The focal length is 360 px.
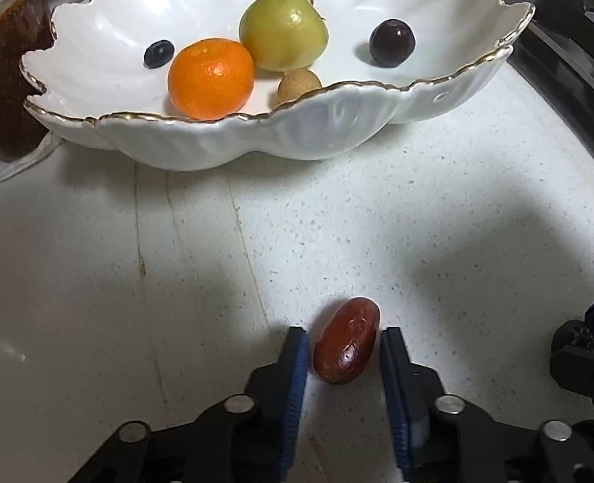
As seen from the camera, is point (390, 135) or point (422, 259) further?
point (390, 135)

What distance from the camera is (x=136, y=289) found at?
0.478ft

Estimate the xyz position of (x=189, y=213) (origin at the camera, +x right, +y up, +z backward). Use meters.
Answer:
(-0.050, 0.013, -0.161)

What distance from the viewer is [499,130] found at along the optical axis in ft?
0.56

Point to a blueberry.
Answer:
(159,53)

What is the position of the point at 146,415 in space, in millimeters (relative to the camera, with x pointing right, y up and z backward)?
(-61, -67, -120)

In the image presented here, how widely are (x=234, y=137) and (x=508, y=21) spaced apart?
142 mm

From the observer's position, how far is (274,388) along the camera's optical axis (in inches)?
3.48

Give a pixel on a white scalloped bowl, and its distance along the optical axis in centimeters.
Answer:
[359, 123], 10.8 centimeters

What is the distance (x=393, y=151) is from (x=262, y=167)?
64 millimetres

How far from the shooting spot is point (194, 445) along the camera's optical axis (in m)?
0.07

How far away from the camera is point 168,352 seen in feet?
0.43

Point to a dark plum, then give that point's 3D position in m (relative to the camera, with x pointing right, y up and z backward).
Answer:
[391,42], at (0.049, 0.110, -0.172)

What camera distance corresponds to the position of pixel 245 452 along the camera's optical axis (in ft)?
0.23

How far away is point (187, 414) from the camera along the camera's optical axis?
0.12 meters

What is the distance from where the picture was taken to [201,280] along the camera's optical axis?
145 millimetres

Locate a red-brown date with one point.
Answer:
[345, 341]

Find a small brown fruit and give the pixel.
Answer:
(298, 85)

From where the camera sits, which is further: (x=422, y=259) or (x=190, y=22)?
(x=190, y=22)

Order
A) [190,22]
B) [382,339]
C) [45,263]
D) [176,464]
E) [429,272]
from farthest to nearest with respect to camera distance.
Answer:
[190,22]
[45,263]
[429,272]
[382,339]
[176,464]

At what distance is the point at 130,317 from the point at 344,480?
107 millimetres

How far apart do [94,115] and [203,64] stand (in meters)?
0.06

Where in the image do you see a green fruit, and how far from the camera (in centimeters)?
(284, 28), 15.6 centimeters
